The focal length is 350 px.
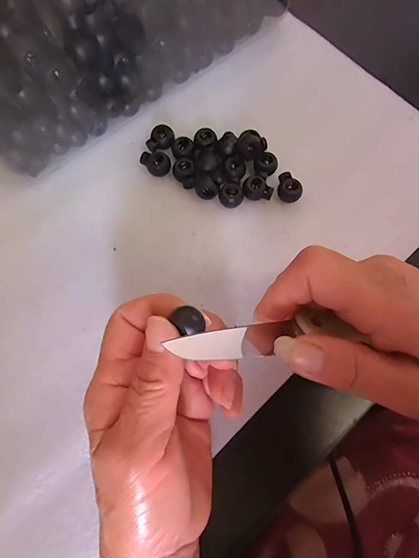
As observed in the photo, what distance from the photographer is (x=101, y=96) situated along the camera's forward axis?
0.866 ft

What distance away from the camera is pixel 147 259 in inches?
10.55

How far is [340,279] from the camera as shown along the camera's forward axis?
15.6cm

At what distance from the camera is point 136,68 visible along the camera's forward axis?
267 mm

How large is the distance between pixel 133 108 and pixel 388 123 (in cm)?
23.1

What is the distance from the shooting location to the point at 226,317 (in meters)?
0.252

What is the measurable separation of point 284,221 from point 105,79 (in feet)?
0.556

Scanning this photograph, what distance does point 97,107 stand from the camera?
10.57 inches

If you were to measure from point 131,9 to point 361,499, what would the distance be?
42.4 centimetres

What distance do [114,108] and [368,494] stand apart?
398 millimetres

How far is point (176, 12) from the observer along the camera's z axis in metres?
0.250

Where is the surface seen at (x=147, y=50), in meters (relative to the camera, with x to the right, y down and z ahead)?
(-0.045, -0.168, 0.259)

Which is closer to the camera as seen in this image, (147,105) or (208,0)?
(208,0)

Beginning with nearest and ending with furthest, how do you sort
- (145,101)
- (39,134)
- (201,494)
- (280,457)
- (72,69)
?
(201,494), (72,69), (39,134), (145,101), (280,457)

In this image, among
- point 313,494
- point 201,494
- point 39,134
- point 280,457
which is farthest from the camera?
point 280,457

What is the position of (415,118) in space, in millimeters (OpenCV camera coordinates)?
(187, -146, 320)

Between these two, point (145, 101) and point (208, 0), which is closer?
point (208, 0)

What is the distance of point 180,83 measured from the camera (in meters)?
0.314

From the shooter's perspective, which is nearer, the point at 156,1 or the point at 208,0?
the point at 156,1

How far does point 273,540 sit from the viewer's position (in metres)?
0.336

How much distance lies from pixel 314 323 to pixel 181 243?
0.413 feet

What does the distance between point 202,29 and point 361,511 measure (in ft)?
1.400

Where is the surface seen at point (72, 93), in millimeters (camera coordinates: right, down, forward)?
(-95, -128, 244)
